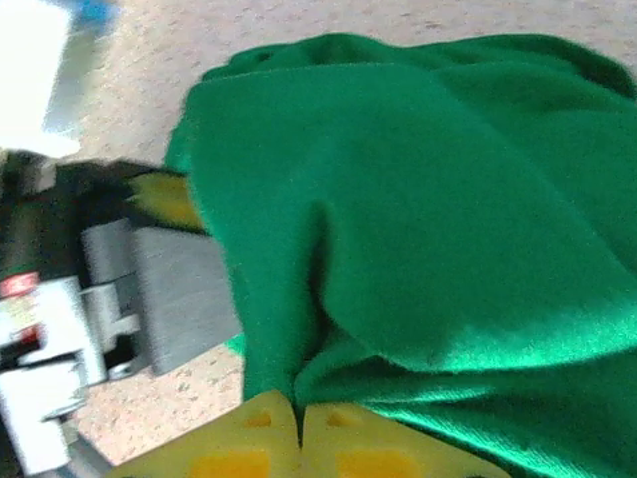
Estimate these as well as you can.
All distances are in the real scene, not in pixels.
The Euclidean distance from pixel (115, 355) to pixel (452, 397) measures 12 cm.
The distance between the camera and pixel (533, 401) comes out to 12 cm.
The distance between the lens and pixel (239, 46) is 33 cm.
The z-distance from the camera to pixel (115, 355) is 17 cm.
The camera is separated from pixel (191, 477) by 7 cm.
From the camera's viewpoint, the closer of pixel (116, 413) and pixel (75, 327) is pixel (75, 327).
